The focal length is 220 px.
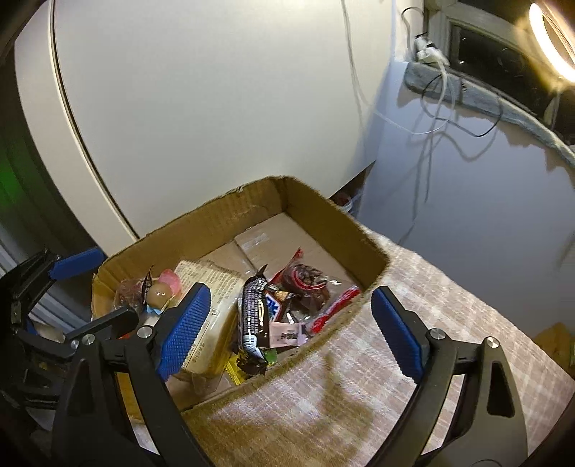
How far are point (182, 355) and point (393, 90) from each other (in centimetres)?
64.5

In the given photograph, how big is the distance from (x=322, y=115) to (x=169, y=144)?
0.26 m

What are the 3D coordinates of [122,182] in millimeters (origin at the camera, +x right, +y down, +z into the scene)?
(-164, -43, 167)

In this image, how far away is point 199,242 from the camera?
24.2 cm

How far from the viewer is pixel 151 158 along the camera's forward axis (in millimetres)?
182

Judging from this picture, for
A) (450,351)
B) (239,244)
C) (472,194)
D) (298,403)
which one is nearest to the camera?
(450,351)

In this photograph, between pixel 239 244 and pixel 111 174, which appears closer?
pixel 111 174

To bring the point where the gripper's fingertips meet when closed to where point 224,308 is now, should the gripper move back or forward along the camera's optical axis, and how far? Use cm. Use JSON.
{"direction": "forward", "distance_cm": 4.0}

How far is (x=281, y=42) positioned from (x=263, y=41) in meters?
0.03

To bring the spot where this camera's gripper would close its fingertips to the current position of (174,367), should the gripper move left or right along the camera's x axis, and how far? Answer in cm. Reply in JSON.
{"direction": "left", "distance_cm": 4.6}

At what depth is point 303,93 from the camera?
0.29 metres

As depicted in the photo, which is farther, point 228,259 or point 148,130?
point 228,259

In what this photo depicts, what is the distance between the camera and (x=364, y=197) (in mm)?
757

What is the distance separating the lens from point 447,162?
18.02 inches

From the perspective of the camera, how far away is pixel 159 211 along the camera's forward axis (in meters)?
0.22

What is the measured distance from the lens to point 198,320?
0.307 ft

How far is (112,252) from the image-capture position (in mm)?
178

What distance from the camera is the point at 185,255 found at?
23.7cm

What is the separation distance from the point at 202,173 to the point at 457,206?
24.89 inches

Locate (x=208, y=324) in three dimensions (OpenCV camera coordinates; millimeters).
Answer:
(-65, 78, 155)

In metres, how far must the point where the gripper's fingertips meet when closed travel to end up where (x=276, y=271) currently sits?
0.11

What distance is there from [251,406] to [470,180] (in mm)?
646

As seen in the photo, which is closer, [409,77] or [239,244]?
[239,244]

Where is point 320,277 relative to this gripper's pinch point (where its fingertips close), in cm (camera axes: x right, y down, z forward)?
(2.5, 0.8, 5.7)

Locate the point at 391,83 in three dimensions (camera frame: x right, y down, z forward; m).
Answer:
(0.265, -0.372, 0.442)

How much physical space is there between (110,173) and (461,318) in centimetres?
39.5

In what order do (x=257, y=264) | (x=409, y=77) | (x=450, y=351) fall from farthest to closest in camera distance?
1. (x=409, y=77)
2. (x=257, y=264)
3. (x=450, y=351)
